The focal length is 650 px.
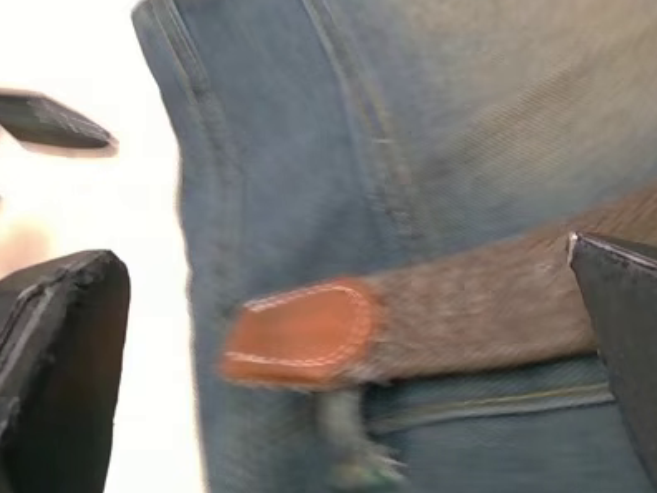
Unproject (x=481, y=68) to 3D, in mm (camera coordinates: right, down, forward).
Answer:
(52, -61, 221)

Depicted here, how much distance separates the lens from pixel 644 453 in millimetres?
88

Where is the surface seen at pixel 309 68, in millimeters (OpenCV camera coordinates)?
(-8, -72, 259)

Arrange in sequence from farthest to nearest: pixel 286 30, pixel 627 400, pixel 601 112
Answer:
pixel 286 30 > pixel 601 112 > pixel 627 400

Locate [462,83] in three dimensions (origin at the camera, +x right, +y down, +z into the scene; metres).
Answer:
(0.046, -0.056, 0.222)

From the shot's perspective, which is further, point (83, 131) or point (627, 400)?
point (83, 131)

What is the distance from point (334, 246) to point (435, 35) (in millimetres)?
91

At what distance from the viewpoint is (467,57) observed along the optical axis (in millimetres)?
226

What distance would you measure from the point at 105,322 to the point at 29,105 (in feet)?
0.637

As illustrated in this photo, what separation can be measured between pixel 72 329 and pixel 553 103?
0.168 meters

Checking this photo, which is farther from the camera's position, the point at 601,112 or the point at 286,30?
the point at 286,30

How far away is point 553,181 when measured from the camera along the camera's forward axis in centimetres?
18.7

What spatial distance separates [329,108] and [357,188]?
0.042 m

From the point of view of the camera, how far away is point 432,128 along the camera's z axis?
220 millimetres

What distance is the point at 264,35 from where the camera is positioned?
27.8 cm

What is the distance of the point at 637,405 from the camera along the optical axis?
0.291 ft

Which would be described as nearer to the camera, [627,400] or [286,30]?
[627,400]

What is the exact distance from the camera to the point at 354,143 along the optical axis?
0.761 feet

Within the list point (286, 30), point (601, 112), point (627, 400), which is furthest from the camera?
point (286, 30)

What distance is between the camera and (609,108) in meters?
0.188

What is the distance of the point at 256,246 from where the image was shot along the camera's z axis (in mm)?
223

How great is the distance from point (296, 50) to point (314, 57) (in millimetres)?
11

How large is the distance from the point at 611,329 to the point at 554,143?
11.1 cm
